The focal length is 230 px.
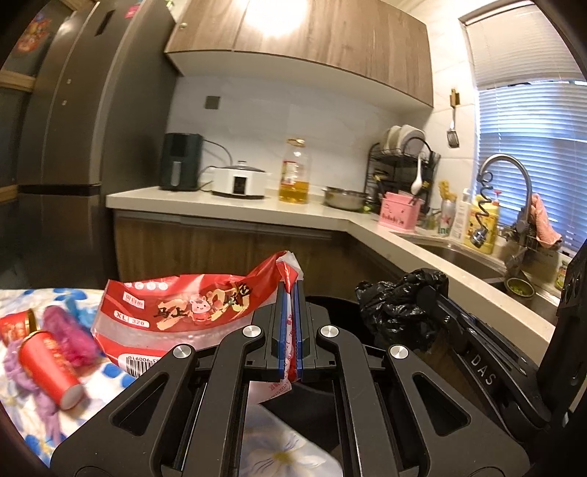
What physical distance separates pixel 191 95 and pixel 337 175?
3.483 feet

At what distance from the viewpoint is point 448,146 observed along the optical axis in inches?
35.64

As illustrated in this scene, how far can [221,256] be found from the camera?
0.804 meters

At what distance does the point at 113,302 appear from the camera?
13.4 cm

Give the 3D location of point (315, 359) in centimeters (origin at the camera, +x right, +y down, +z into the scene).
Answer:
(0.9, 4.4, 6.9)

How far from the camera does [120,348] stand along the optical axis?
110 millimetres

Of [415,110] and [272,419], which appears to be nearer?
[272,419]

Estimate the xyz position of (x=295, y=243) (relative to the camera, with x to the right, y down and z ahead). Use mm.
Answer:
(17, 38, 839)

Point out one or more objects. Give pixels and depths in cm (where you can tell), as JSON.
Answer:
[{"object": "white cooker", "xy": [240, 180], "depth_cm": 96.4}, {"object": "dish rack", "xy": [403, 161], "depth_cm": 108.8}, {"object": "desk", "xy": [21, 411]}, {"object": "pink holder", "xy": [398, 217], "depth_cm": 77.7}, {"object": "curved tap", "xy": [528, 189]}, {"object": "red paper cup", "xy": [48, 363]}]

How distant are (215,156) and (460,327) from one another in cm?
132.5

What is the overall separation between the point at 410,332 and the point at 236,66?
1.337 metres

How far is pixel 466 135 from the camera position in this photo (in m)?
0.767

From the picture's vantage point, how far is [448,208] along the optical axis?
84.7 cm

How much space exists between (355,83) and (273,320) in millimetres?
1295

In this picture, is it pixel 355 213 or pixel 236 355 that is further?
pixel 355 213

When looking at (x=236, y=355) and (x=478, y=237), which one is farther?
(x=478, y=237)

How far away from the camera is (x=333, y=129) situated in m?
1.280

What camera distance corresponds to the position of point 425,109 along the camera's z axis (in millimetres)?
1041
